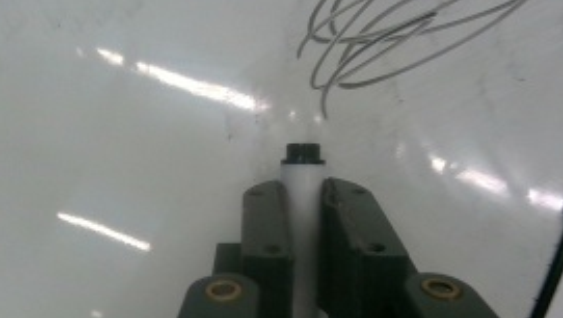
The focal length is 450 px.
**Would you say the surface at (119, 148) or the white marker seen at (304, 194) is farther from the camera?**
The surface at (119, 148) is farther.

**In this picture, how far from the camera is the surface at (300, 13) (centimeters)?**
11.5cm.

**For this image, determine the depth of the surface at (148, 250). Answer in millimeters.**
It's roughly 113mm from the lens.

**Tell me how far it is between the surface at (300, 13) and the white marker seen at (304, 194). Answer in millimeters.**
Estimated: 49mm.

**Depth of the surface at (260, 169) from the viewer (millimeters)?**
Estimated at 110mm.

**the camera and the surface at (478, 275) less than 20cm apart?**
Yes

